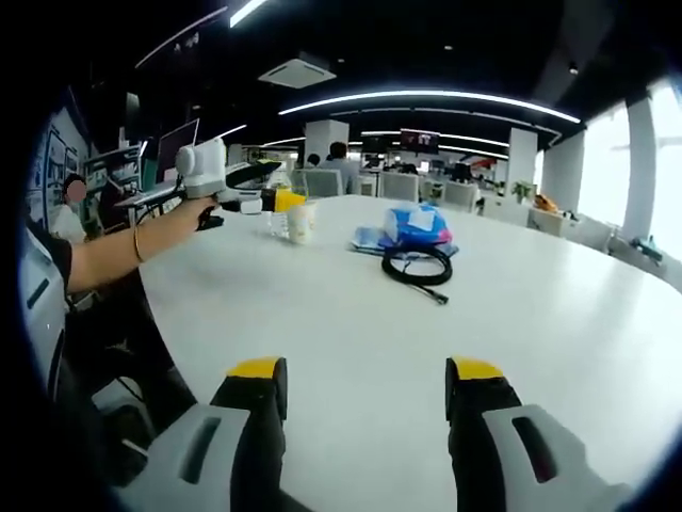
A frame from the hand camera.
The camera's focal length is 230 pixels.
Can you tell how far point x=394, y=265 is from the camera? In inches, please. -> About 15.6 inches.
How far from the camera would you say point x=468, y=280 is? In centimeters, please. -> About 35.8 centimeters.
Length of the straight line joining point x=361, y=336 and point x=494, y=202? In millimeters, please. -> About 3189 millimeters.
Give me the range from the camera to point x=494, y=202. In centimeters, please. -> About 265.2 centimeters.
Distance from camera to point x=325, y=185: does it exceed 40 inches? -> Yes.
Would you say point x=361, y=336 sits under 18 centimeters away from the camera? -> No.
